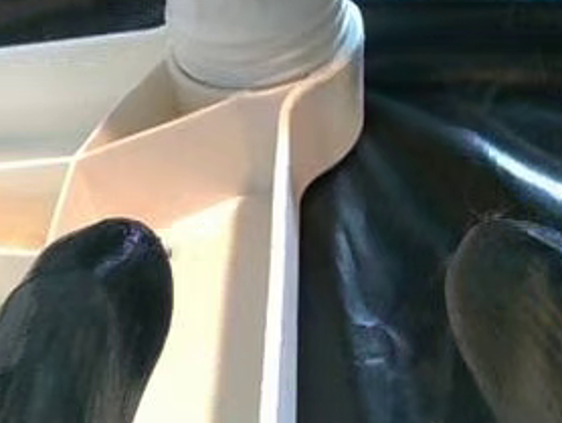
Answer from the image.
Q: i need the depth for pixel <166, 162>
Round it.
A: about 0.19 m
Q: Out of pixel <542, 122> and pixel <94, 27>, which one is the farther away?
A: pixel <94, 27>
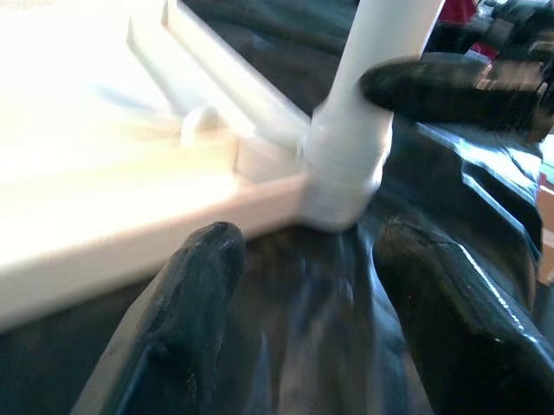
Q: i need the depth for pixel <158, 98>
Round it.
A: about 0.24 m
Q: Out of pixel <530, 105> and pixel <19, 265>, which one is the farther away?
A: pixel <530, 105>
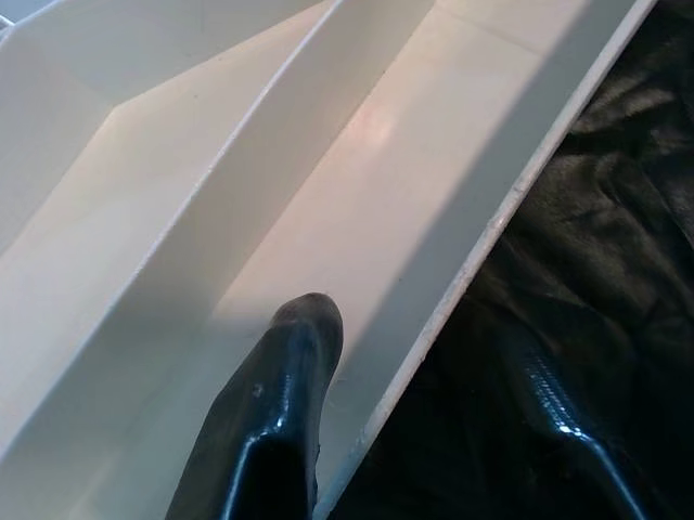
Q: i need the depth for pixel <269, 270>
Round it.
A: about 0.14 m
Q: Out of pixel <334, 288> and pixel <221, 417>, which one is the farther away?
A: pixel <334, 288>
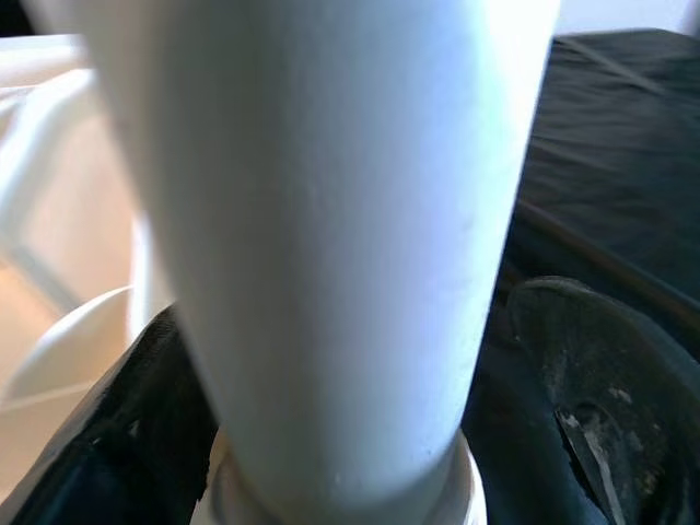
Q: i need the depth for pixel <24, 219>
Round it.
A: about 0.18 m
